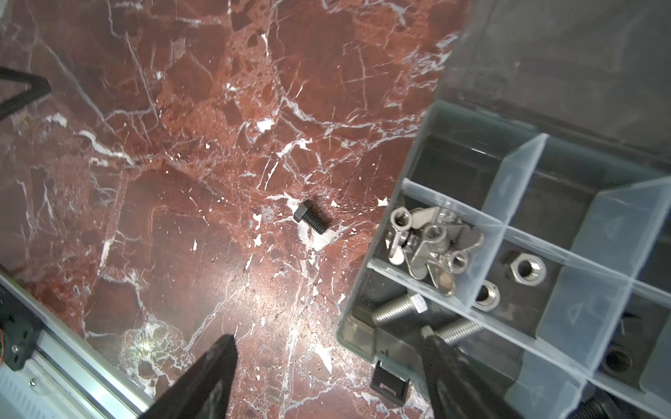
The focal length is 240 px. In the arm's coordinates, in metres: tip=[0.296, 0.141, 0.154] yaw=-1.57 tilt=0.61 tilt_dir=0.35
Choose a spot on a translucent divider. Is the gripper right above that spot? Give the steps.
Translucent divider: at (518, 164)
Spot straight below the gripper: (357, 291)
Gap right in the picture ≈ 0.120 m
Gap up in the picture ≈ 0.090 m
Picture right, in the arm's axes = (cos(yaw), sin(yaw)) = (cos(-1.57), sin(-1.57)) = (0.001, -1.000)
Picture up, in the arm's axes = (-sin(yaw), cos(yaw)) = (1.000, 0.001)
Move = gap right · picture right + gap up · picture up = 0.120 · (0.001, -1.000) + 0.090 · (1.000, 0.001) = (0.090, -0.120) m
Target = tip + move = (0.296, 0.141) + (0.090, -0.120) = (0.386, 0.021) m
Length of the move = √(0.090² + (-0.120)²) = 0.150 m
Lined up (within 0.02 m)? 0.150 ≥ 0.02, so no
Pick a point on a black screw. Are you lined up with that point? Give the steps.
Black screw: at (304, 214)
Spot straight below the gripper: (357, 291)
Gap right in the picture ≈ -0.055 m
Gap up in the picture ≈ 0.060 m
Picture right, in the arm's axes = (cos(yaw), sin(yaw)) = (cos(-1.57), sin(-1.57)) = (0.001, -1.000)
Picture up, in the arm's axes = (-sin(yaw), cos(yaw)) = (1.000, 0.001)
Move = gap right · picture right + gap up · picture up = -0.055 · (0.001, -1.000) + 0.060 · (1.000, 0.001) = (0.060, 0.055) m
Target = tip + move = (0.296, 0.141) + (0.060, 0.055) = (0.356, 0.196) m
Length of the move = √(0.060² + 0.055²) = 0.081 m
Lined up (within 0.02 m)? 0.081 ≥ 0.02, so no
